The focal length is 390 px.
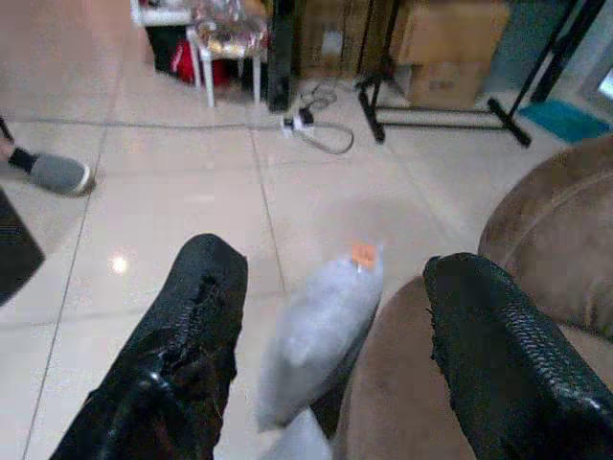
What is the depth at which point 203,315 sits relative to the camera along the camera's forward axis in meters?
0.07

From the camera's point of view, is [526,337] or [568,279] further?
[568,279]

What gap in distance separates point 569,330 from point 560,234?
16.9cm

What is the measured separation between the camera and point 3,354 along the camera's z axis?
2.956 ft

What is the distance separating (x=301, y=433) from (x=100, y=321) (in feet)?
2.27

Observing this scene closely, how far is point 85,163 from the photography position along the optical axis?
1.34 meters

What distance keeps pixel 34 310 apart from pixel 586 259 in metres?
1.17

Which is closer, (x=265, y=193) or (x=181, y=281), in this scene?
(x=181, y=281)

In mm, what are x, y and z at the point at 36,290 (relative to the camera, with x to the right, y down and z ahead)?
(-707, 171, 1010)

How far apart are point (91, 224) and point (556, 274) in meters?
1.18

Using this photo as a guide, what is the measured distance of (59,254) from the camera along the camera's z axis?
108.7 cm

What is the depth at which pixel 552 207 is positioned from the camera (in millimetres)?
530

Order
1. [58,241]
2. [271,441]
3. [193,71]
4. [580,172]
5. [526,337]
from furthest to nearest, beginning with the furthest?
[193,71]
[58,241]
[271,441]
[580,172]
[526,337]

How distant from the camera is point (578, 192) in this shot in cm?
51.4

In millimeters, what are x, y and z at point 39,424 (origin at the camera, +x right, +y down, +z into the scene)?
(-560, 416, 812)

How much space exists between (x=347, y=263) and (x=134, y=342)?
60.3 cm

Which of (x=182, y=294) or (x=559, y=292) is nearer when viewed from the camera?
(x=182, y=294)

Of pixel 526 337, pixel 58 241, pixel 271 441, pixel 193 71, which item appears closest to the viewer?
pixel 526 337

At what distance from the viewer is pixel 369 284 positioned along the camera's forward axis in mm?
638

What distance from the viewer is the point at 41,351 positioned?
909mm

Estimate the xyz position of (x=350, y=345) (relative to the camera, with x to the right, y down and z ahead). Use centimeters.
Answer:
(6.6, 18.3, 59.1)

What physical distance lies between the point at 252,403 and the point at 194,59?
1385 mm

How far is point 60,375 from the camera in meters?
0.88
